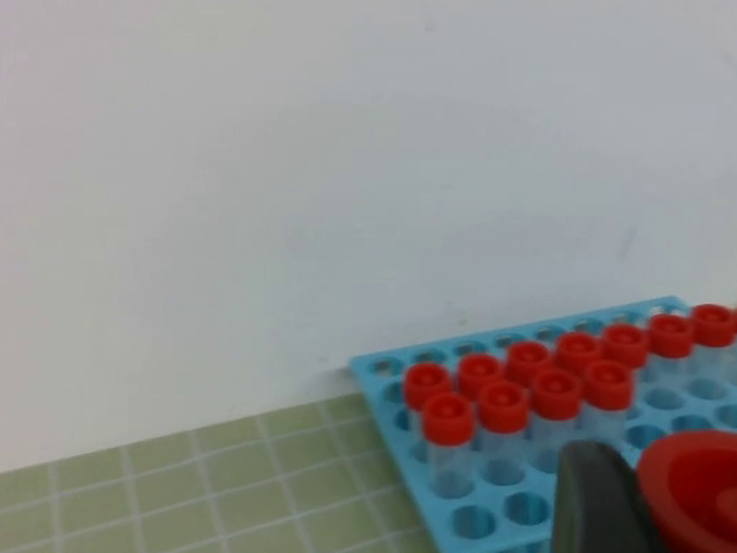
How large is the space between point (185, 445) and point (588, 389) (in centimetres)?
32.7

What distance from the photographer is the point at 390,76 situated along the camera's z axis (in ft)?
1.946

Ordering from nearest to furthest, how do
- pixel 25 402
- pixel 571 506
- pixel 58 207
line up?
pixel 571 506
pixel 58 207
pixel 25 402

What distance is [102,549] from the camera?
58.0cm

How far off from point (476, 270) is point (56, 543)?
36.8 centimetres

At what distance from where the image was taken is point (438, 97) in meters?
0.611

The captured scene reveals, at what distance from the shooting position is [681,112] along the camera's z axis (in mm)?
678

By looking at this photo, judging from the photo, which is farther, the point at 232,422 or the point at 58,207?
the point at 232,422

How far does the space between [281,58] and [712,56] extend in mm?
340

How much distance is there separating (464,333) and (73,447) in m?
0.325

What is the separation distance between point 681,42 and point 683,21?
1.6cm

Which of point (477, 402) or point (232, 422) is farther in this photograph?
point (232, 422)

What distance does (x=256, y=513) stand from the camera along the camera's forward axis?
60.2cm

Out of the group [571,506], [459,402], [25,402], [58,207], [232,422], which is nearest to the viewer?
[571,506]

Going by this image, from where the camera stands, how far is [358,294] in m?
0.673

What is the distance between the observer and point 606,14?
0.618m

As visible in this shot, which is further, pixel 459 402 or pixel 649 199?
pixel 649 199

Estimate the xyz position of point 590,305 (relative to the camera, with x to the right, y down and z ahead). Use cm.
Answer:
(19.7, 2.6, 74.6)

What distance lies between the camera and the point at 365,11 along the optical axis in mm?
567

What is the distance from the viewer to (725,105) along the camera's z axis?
0.686m

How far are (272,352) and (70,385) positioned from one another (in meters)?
0.149

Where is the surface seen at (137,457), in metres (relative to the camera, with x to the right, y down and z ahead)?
(-0.178, 0.140, 0.668)

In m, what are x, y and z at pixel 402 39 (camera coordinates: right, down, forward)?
(0.023, -0.161, 0.583)
